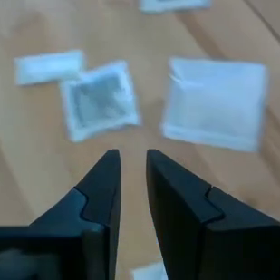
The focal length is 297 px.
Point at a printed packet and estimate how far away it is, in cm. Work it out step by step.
Position in the image: (100, 100)
Opposite edges: (63, 111), (133, 91)
Apparent size = √((133 − 63)² + (111 − 91)²) = 73 px
True size ≈ 5.8 cm
Distance from the camera = focal length × true size ÷ apparent size = 297 × 5.8 ÷ 73 = 23.6 cm
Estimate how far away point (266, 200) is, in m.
0.190
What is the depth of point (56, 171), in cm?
23.2
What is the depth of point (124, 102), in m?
0.224
